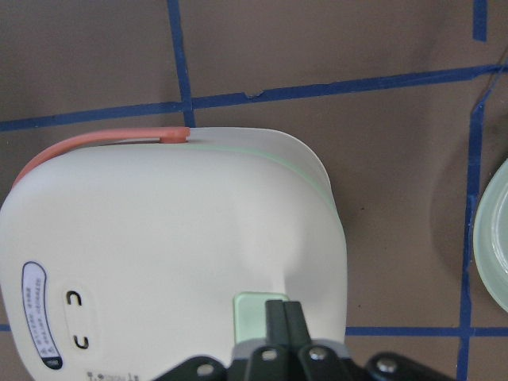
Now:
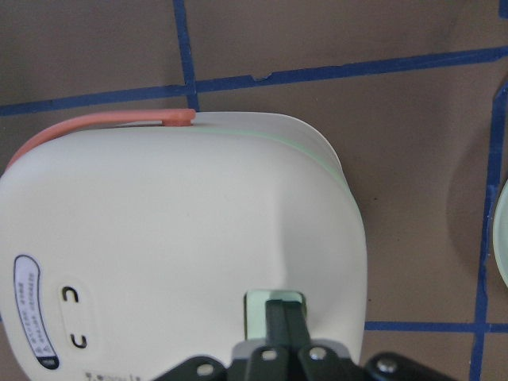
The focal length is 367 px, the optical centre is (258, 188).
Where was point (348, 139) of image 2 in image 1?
[335, 152]
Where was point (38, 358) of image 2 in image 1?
[43, 359]
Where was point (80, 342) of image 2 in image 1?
[83, 343]
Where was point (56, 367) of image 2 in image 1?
[60, 367]
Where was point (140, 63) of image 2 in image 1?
[138, 80]
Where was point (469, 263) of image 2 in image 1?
[452, 270]
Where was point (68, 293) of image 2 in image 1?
[72, 297]
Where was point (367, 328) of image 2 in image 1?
[357, 333]
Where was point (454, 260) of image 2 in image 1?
[438, 267]
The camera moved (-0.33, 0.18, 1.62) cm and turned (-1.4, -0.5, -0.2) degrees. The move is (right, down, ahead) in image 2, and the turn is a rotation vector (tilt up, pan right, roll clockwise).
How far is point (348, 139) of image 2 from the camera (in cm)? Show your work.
Match in image 1: (335, 152)
Lens distortion: small
With the camera's turn undone = (335, 152) rotated by (1.4, 0.5, 0.2) degrees = (339, 143)
Disparity in x = 339 - 348 = -9 px, too small to triangulate
Depth by eye ≈ 30.5 cm
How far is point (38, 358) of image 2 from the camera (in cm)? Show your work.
Match in image 1: (43, 359)
Lens distortion: small
With the camera's turn undone = (43, 359) rotated by (1.4, 0.5, 0.2) degrees = (49, 347)
Disparity in x = 49 - 38 = 11 px
Pixels from centre = 49 - 258 = -209 px
Depth = (focal length · move right - pixels from centre · move ahead) / disparity = (367 · (-0.33) - (-209) · 1.62) / 11 = (-121.11 - (-338.58)) / 11 = 217.47 / 11 = 19.8 cm
